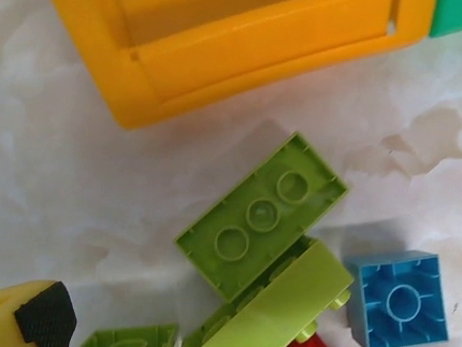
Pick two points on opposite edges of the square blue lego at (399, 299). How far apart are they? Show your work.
Physical size ≈ 3.8 cm
Edges: (345, 307), (443, 294)
Size in the image = √((443 - 345)² + (307 - 294)²) = 99 px
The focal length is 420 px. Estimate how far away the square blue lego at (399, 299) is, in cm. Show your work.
Depth = focal length × physical size / size in the image = 420 × 3.8 / 99 = 16.1 cm
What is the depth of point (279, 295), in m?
0.140
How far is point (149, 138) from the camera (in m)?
0.173
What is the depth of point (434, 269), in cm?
16.0
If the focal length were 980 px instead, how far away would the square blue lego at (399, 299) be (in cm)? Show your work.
Depth = focal length × physical size / size in the image = 980 × 3.8 / 99 = 37.6 cm
